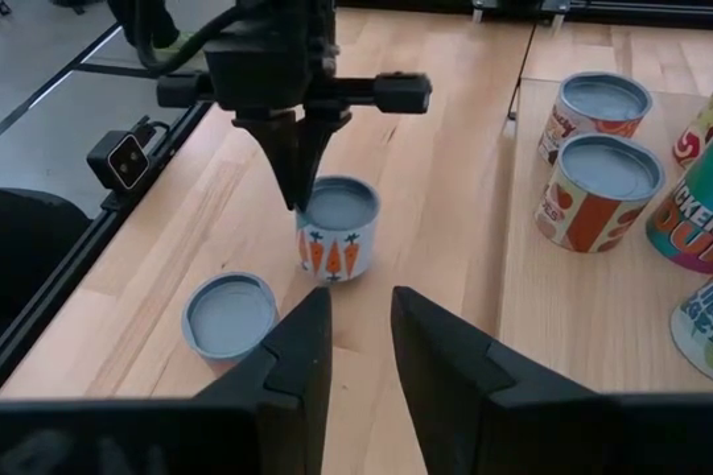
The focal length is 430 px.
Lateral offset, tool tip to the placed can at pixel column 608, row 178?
It's 17.7 cm to the right.

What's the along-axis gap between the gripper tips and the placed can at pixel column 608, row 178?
17.9 cm in the pointing direction.

